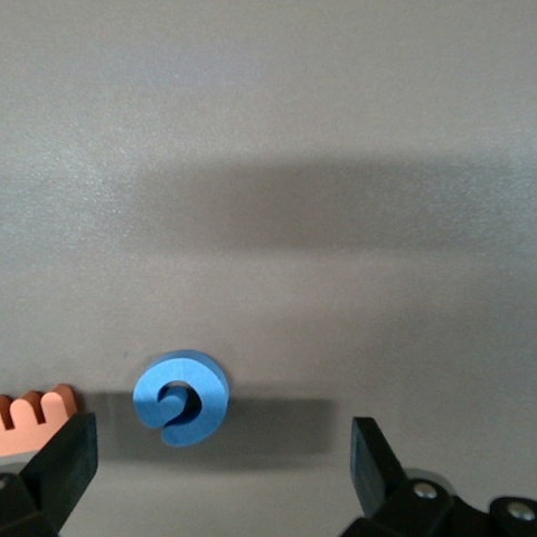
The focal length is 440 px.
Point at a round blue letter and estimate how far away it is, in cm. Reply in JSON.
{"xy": [182, 398], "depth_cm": 15.1}
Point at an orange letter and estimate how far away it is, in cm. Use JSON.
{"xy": [27, 417], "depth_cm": 15.2}
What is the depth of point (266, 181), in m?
0.144
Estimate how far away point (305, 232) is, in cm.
14.7
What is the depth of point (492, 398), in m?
0.157
